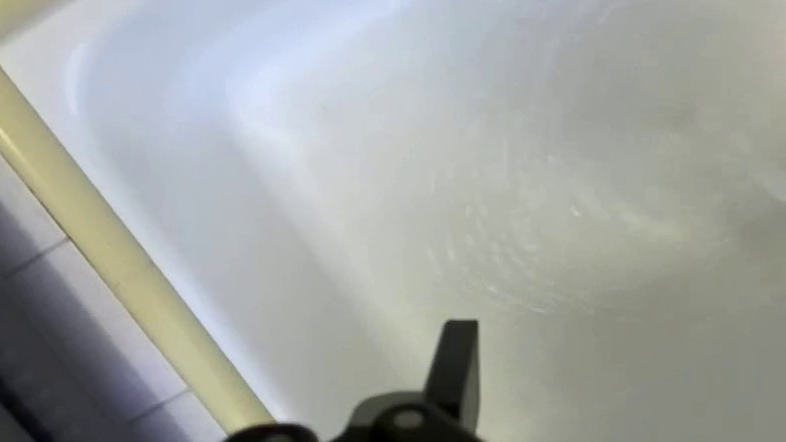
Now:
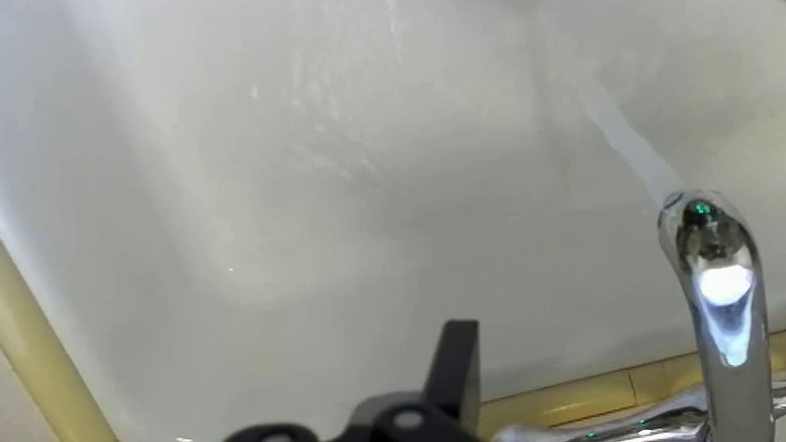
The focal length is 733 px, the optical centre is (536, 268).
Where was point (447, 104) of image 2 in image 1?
[628, 228]
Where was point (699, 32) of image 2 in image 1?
out of view
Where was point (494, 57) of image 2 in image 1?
[660, 172]
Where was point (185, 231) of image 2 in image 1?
hidden
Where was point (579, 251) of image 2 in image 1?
out of view
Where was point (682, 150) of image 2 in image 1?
out of view
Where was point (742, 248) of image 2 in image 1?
out of view
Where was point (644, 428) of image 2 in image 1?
out of view
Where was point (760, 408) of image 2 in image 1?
out of view
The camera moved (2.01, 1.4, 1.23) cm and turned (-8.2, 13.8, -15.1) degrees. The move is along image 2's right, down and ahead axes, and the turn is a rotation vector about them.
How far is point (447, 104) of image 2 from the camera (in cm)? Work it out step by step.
In image 1: (628, 228)
Lens distortion: small
Corrected for the turn = (628, 228) rotated by (8.2, -13.8, 15.1) degrees = (474, 125)
Parallax in x = 474 - 447 = 27 px
Pixels from centre = 474 - 536 = -62 px
Depth = (focal length * move right - pixels from centre * move ahead) / parallax = (733 * 2.01 - (-62) * 1.23) / 27 = (1473.33 - (-76.26)) / 27 = 1549.59 / 27 = 57.4 cm
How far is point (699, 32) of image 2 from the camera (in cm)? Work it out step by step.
In image 1: out of view, so can't triangulate
Depth by eye ≈ 58.1 cm
